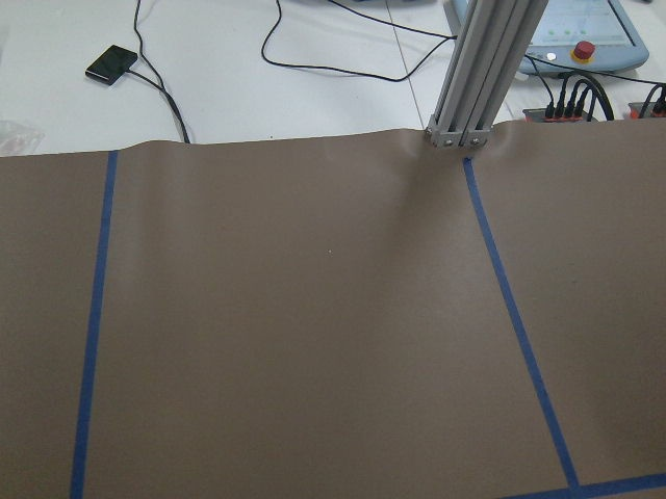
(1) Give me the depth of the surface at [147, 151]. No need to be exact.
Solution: 21 in.
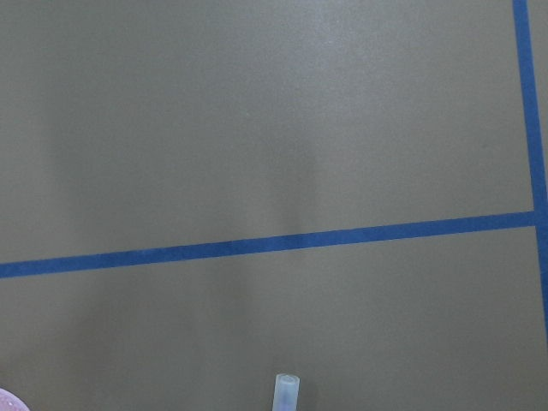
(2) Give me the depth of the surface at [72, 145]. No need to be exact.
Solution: 11 in.
